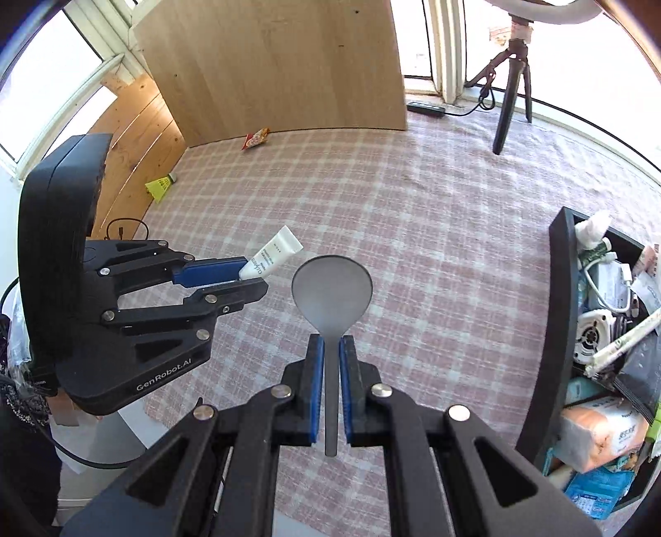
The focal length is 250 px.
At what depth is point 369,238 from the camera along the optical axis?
260 millimetres

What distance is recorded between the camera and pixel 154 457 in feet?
0.135

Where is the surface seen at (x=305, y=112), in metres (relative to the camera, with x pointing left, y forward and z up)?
(0.040, 0.347, 0.258)

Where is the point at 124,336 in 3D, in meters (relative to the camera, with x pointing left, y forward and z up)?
(0.103, 0.093, -0.032)

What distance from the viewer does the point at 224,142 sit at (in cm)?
45.7

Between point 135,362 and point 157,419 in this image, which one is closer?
point 135,362

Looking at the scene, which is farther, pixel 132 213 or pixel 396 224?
pixel 132 213

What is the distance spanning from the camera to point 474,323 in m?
0.198

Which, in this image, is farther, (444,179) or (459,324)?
(444,179)

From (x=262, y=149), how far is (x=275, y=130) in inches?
1.88

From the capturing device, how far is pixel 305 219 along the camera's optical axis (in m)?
0.293

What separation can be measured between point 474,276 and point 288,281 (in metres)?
0.188

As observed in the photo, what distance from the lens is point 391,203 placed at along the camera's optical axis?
0.887ft

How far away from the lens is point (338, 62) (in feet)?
0.842

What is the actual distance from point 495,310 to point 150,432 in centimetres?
43.6

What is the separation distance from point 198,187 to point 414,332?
438 millimetres

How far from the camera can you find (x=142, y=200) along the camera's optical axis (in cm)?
43.1
